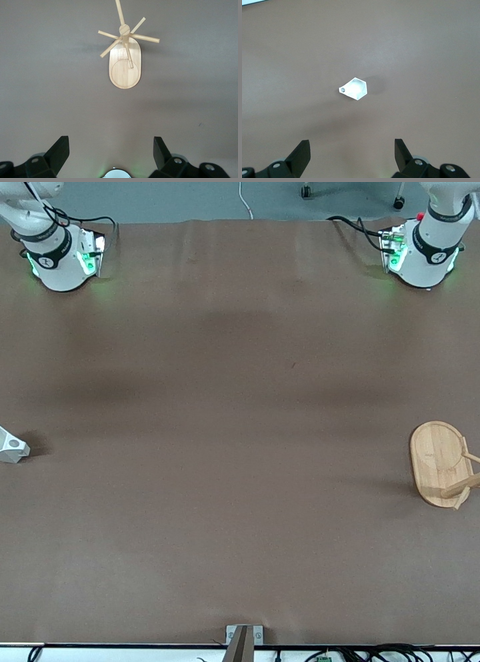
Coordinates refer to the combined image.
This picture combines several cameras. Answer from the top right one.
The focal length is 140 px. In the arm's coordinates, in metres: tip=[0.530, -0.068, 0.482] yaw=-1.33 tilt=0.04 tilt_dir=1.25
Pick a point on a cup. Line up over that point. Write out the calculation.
Cup: at (355, 89)
Going straight down, the gripper lands at: (361, 94)
Offset right in the image ≈ -0.023 m
Offset up in the image ≈ 0.021 m
Image right, in the arm's axes = (cos(yaw), sin(yaw)) = (cos(-1.33), sin(-1.33)) = (0.238, -0.971)
Image up, in the arm's axes = (-sin(yaw), cos(yaw)) = (0.971, 0.238)
Move = offset right · image right + offset up · image up = -0.023 · (0.238, -0.971) + 0.021 · (0.971, 0.238) = (0.015, 0.027) m
New position = tip + move = (0.530, -0.068) + (0.015, 0.027) = (0.545, -0.041) m
Distance to move = √(0.015² + 0.027²) = 0.031 m
Lined up before moving (within 0.02 m)? 0.031 ≥ 0.02, so no
